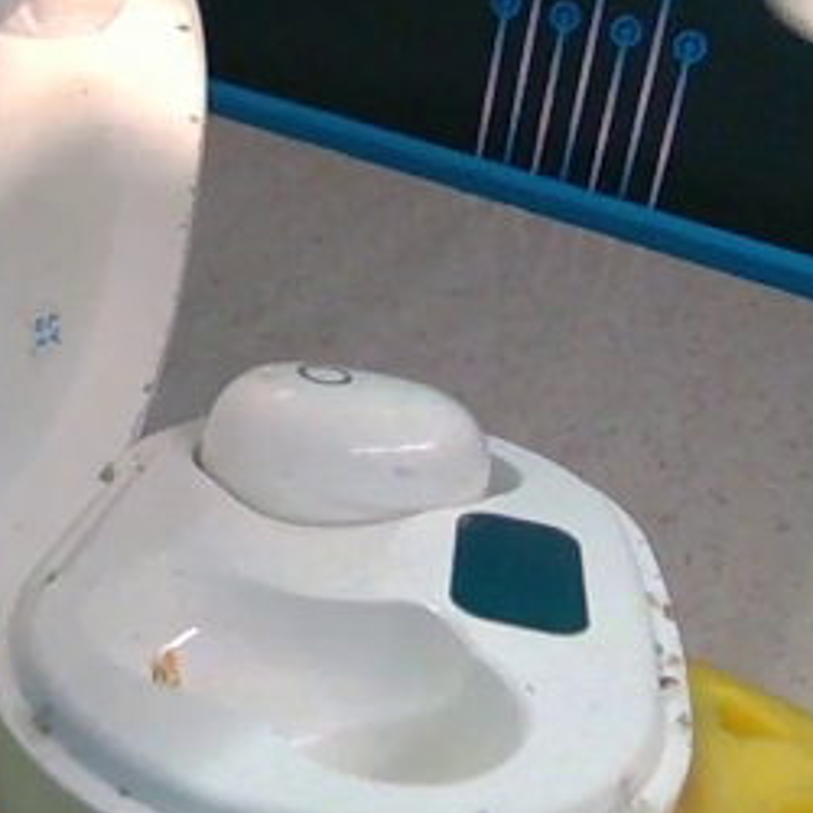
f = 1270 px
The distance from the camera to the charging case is 6.5 centimetres.
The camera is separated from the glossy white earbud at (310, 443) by 8.4 centimetres.
